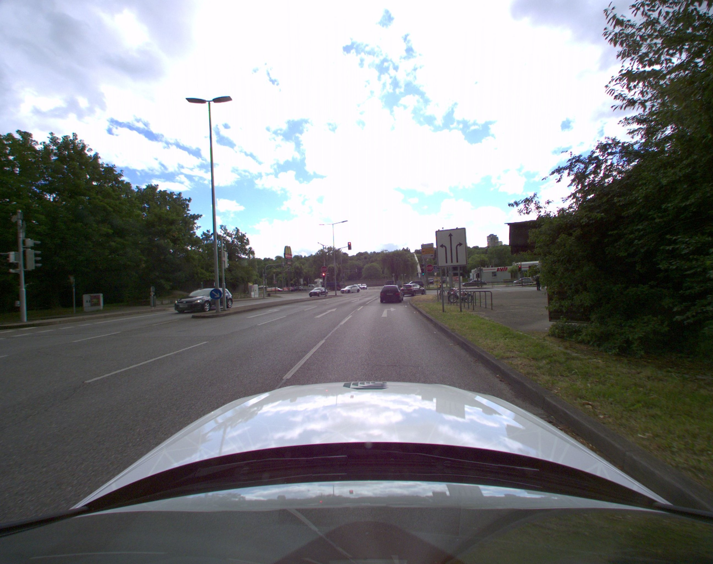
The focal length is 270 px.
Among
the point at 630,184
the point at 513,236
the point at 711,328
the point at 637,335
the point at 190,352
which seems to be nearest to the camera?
the point at 711,328

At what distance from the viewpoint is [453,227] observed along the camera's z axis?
38.9ft

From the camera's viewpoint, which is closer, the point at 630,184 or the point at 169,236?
the point at 630,184

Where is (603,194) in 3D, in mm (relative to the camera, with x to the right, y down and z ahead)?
(4877, -1717, 5381)

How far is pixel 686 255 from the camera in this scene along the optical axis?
3.90 m

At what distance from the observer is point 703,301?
3601mm

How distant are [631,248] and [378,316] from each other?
28.3ft

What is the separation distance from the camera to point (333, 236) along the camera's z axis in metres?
41.7

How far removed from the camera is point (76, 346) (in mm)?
7357

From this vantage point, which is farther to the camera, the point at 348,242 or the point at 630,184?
the point at 348,242

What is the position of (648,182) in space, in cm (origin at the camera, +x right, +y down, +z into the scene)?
(479, -162, 445)

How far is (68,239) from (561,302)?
30.8 m

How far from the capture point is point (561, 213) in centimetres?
519

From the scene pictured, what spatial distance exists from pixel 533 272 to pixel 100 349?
415 inches

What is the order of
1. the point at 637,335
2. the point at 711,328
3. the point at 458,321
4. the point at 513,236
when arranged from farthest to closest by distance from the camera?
the point at 458,321, the point at 513,236, the point at 637,335, the point at 711,328

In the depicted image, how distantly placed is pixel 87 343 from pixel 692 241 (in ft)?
44.5

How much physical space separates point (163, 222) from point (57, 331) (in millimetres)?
21172

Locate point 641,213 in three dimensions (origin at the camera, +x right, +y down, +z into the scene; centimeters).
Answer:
(469, -110, 446)

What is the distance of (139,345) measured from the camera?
7191mm

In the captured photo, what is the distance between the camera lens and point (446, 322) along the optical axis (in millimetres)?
8759

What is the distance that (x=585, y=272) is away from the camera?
5396 mm

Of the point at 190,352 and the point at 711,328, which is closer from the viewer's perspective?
the point at 711,328

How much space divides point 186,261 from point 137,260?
601 cm
